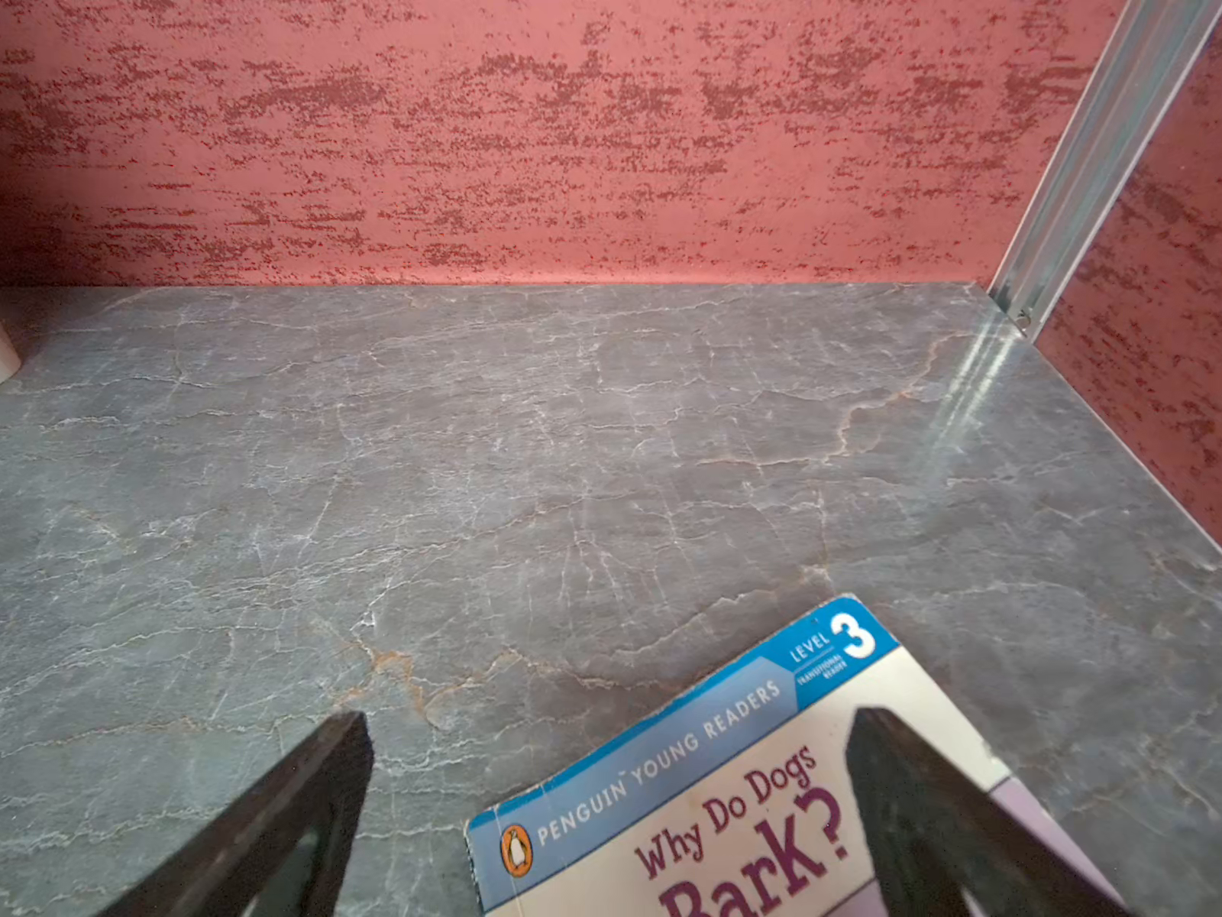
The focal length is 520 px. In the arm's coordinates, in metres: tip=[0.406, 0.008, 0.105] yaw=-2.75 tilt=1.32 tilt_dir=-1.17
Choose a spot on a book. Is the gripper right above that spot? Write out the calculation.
Book: pixel (703, 819)
Spot straight below the gripper: (617, 868)
Gap right in the image ~ 0.027 m
Gap up in the image ~ 0.010 m
Image right, in the arm's axes = (cos(yaw), sin(yaw)) = (cos(-2.75), sin(-2.75)) = (-0.924, -0.382)
Image up, in the arm's axes = (-sin(yaw), cos(yaw)) = (0.382, -0.924)
Move = gap right * image right + gap up * image up = 0.027 * (-0.924, -0.382) + 0.010 * (0.382, -0.924) = (-0.021, -0.020) m
New position = tip + move = (0.406, 0.008) + (-0.021, -0.020) = (0.385, -0.012) m
Distance to move = sqrt((-0.021)**2 + (-0.020)**2) = 0.029 m
Lined up (within 0.02 m)? 0.029 >= 0.02, so no
